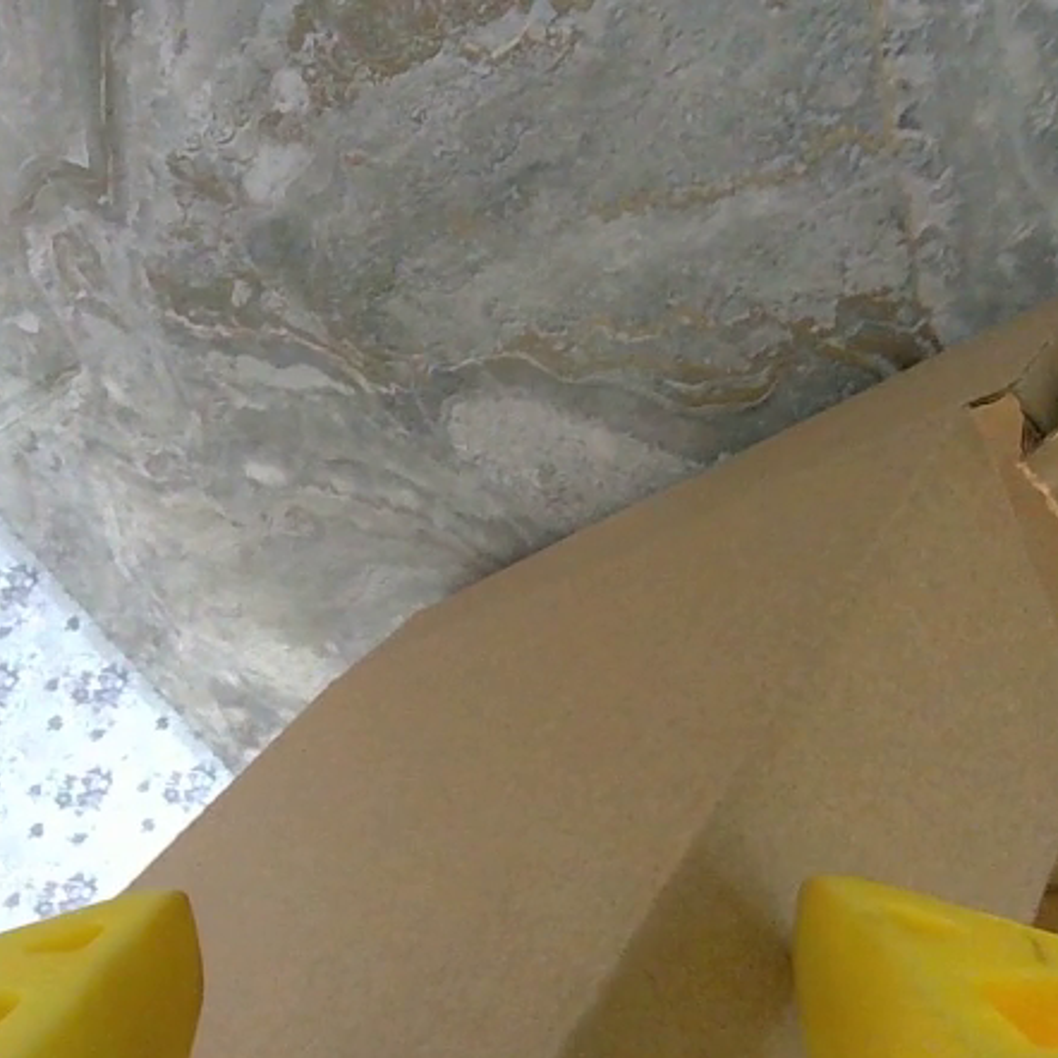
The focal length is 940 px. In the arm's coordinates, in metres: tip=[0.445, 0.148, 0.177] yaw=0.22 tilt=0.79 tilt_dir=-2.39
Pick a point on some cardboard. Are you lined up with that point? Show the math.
Cardboard: at (637, 731)
Spot straight below the gripper: (818, 550)
Offset right in the picture ≈ -0.008 m
Offset up in the picture ≈ -0.017 m
Picture right, in the arm's axes = (cos(yaw), sin(yaw)) = (cos(0.22), sin(0.22)) = (0.976, 0.218)
Picture up, in the arm's axes = (-sin(yaw), cos(yaw)) = (-0.218, 0.976)
Move = offset right × picture right + offset up × picture up = -0.008 × (0.976, 0.218) + (-0.017) × (-0.218, 0.976) = (-0.004, -0.018) m
New position = tip + move = (0.445, 0.148) + (-0.004, -0.018) = (0.441, 0.130) m
Length of the move = √((-0.004)² + (-0.018)²) = 0.018 m
Lined up (within 0.02 m)? 0.018 < 0.02, so yes
